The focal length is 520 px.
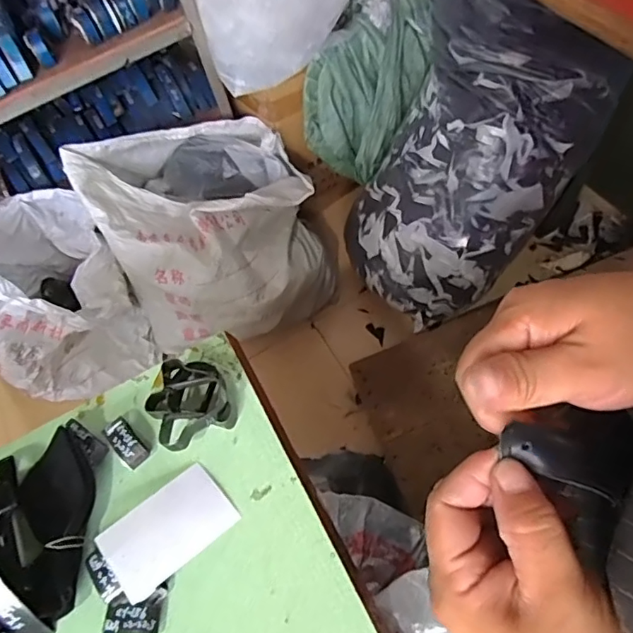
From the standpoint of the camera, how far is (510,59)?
114.7 centimetres

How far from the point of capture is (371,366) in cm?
144.2

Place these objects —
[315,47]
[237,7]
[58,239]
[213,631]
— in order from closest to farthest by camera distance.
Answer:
1. [213,631]
2. [237,7]
3. [315,47]
4. [58,239]

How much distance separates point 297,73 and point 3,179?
849 millimetres

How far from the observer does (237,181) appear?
1.52m

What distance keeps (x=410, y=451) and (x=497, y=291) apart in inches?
26.57

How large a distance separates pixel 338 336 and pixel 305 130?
0.62m

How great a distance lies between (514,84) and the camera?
3.874 feet

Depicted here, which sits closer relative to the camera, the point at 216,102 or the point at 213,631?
the point at 213,631

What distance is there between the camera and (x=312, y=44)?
4.353ft

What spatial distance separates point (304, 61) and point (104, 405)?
1.02 m

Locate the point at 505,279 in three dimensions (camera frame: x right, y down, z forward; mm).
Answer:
(599, -117, 1656)

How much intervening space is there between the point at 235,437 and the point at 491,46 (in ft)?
3.22

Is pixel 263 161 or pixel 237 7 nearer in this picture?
pixel 237 7

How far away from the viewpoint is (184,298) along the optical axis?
1408mm

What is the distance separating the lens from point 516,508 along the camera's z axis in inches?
8.18

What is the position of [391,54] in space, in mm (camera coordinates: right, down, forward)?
(204, -708, 1437)

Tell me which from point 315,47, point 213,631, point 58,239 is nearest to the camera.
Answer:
point 213,631

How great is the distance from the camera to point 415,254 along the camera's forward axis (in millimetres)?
1416

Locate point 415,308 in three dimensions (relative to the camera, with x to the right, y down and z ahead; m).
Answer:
(0.282, -0.022, 1.496)

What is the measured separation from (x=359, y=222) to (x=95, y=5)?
0.84m

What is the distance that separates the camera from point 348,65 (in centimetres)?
139.8

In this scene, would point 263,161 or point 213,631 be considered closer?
point 213,631
